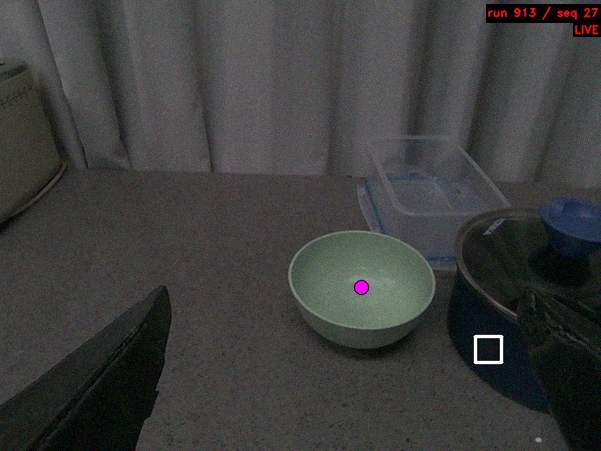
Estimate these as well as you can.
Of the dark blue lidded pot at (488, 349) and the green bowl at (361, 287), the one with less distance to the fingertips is the dark blue lidded pot.
